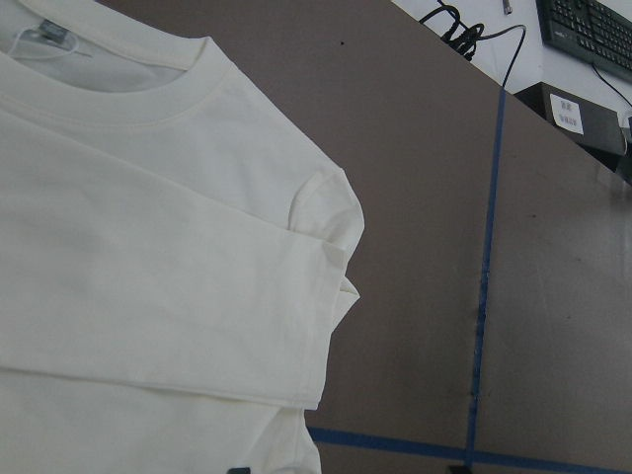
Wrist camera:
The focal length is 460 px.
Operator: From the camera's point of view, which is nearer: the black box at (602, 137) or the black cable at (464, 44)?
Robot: the black cable
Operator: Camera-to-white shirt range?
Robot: 29.2 cm.
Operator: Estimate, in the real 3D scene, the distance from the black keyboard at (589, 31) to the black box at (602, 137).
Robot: 29.8 cm or so.
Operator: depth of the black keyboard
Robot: Estimated at 89.4 cm.
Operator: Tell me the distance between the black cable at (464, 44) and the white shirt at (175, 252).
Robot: Around 47.0 cm.
